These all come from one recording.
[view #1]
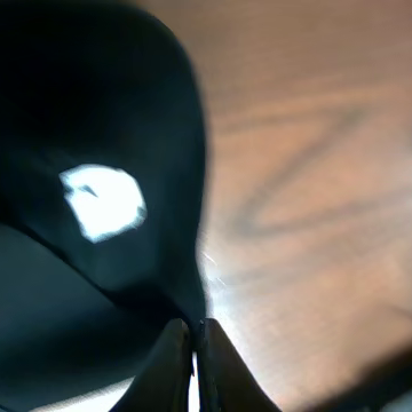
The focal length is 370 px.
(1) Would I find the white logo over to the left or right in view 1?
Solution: left
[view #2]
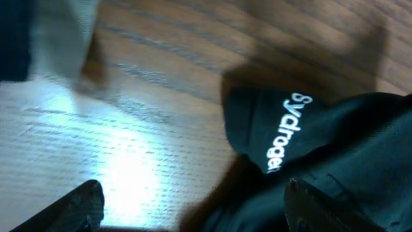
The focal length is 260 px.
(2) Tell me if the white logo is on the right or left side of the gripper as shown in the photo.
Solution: right
